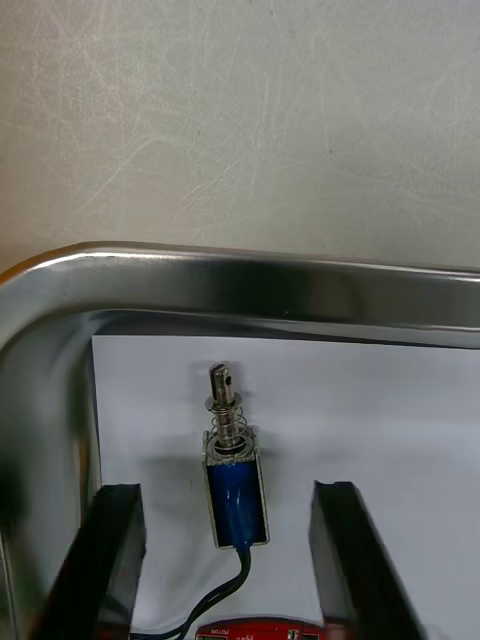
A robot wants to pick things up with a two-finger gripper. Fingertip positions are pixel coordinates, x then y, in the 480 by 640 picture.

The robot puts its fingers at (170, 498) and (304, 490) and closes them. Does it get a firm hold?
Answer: Yes

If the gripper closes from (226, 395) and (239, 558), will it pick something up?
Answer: No

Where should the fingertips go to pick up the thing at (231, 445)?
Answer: [[169, 491], [301, 475]]

